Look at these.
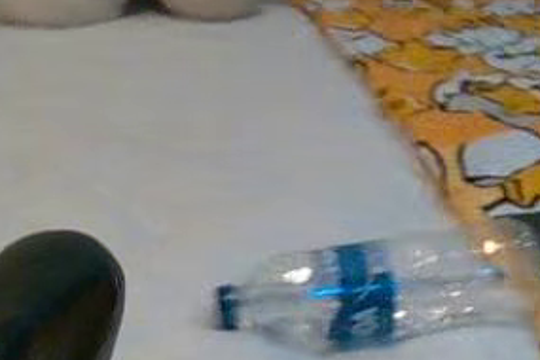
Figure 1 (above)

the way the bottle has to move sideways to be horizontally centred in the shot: left.
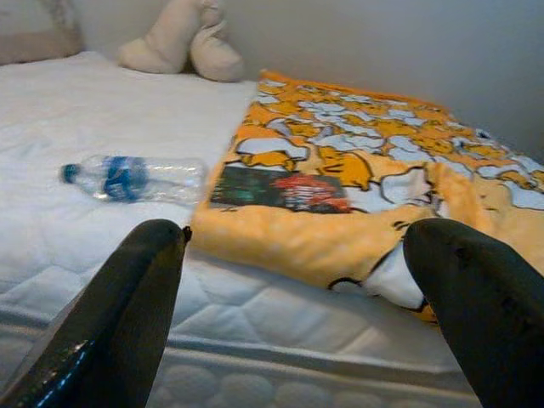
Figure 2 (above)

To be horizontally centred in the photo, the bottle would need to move right.
